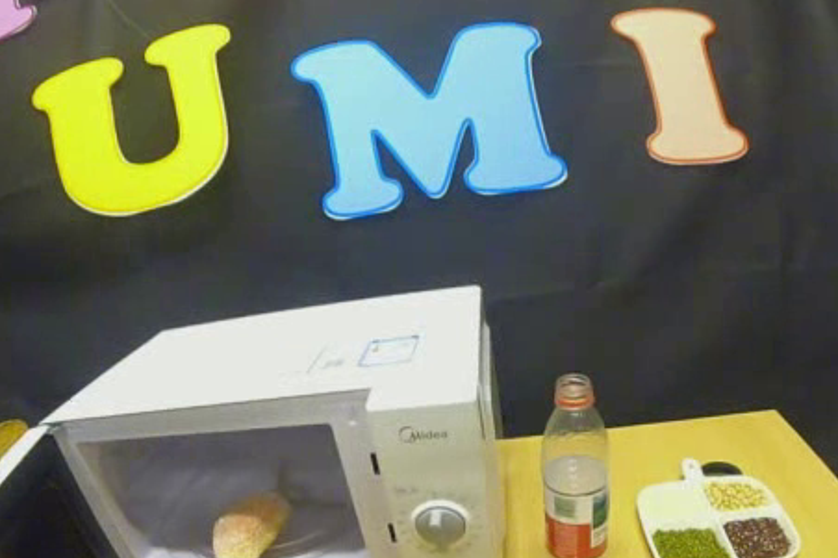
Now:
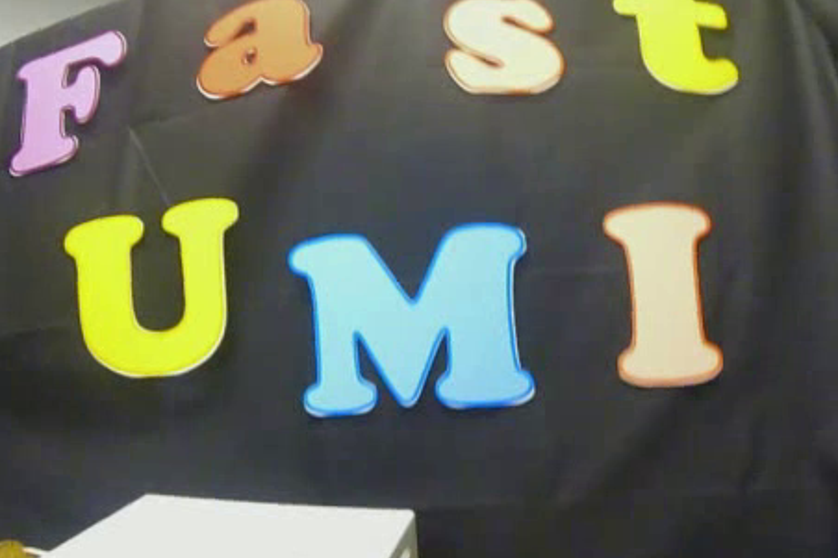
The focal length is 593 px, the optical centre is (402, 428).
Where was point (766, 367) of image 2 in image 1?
[787, 156]
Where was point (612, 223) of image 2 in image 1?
[621, 23]
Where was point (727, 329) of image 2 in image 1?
[747, 115]
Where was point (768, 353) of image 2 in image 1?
[786, 142]
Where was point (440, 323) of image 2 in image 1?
[462, 114]
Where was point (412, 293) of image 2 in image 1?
[429, 88]
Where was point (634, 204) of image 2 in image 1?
[639, 9]
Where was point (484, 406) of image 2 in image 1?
[518, 192]
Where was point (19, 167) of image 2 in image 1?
out of view
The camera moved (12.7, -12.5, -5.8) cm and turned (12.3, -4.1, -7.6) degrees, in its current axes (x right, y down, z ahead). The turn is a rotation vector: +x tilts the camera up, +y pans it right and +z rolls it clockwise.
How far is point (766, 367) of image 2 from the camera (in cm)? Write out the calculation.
In image 1: (787, 156)
Lens distortion: too large to triangulate
Estimated depth ≈ 72.2 cm
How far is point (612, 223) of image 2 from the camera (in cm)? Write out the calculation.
In image 1: (621, 23)
Lens distortion: too large to triangulate
Estimated depth ≈ 73.7 cm
